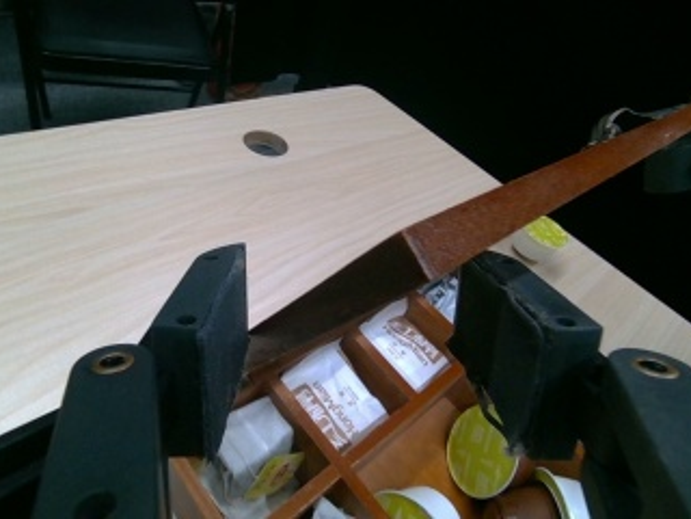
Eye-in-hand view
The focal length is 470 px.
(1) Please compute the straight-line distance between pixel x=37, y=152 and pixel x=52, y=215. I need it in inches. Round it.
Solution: 3 in
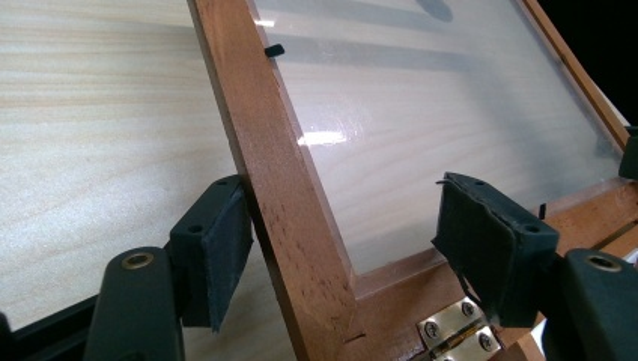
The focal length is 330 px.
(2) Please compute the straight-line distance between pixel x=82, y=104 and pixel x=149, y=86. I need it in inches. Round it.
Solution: 1 in
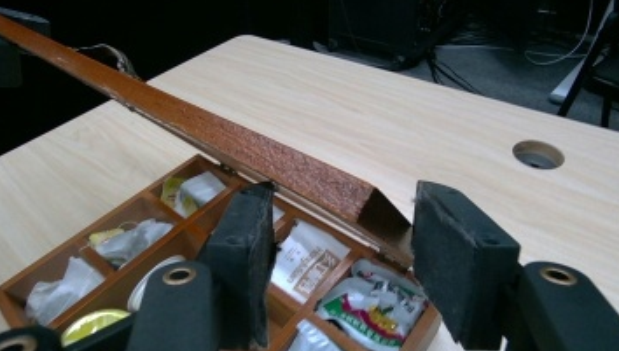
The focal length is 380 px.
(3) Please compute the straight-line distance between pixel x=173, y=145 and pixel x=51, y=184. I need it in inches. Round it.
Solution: 6 in
